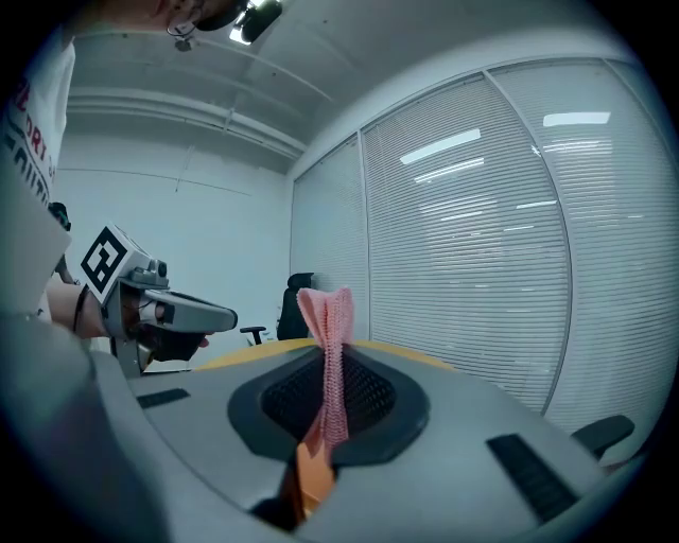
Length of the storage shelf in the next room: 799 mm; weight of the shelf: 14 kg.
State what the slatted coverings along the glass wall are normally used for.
Blinds like these are normally used to block light and give privacy.
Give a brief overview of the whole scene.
A wide fisheye view shows an indoor room with pale walls, glass panels covered by blinds and a dark office chair in the background. A gripper in the foreground is in front of a piece of textured fabric, and a person on the left has another handheld device with a black-and-white square marker on it.
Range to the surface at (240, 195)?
Around 173 centimeters.
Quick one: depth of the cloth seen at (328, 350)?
Around 9 centimeters.
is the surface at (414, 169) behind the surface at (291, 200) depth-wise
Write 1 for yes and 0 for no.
0
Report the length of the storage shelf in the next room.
The storage shelf in the next room is 799 mm long.
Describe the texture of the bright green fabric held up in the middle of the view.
The fabric in the middle is pink rather than green, and it has a ribbed, knitted-looking texture.
